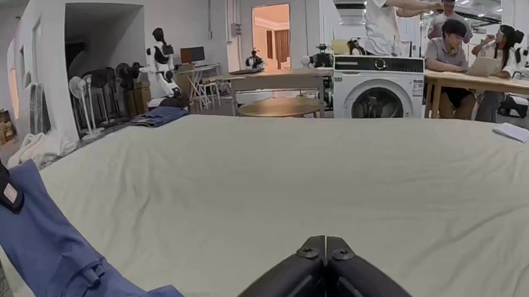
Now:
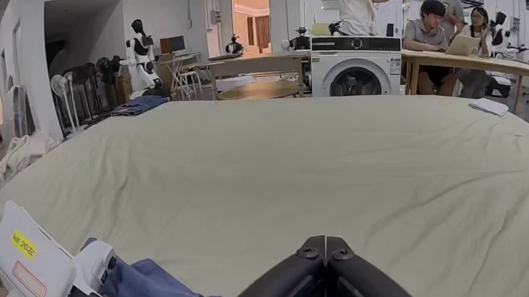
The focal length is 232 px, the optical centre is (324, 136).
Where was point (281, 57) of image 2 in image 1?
[302, 74]
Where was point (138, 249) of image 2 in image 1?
[162, 277]
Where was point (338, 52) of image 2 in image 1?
[361, 72]
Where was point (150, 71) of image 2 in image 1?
[169, 79]
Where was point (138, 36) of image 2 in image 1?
[158, 45]
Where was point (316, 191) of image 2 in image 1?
[348, 223]
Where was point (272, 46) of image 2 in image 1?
[291, 61]
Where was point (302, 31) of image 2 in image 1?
[322, 48]
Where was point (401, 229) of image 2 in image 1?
[435, 265]
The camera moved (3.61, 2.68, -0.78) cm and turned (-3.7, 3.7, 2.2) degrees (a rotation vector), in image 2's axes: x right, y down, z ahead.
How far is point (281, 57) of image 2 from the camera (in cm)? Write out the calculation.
In image 1: (302, 74)
Lens distortion: small
Without the rotation = (302, 74) rotated by (3.7, -3.7, -2.2) degrees = (283, 58)
Shift in x = 283 − 281 = 2 px, too small to triangulate
Depth ≈ 149.7 cm
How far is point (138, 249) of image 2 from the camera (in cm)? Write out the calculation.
In image 1: (162, 277)
Lens distortion: too large to triangulate
Depth ≈ 24.1 cm
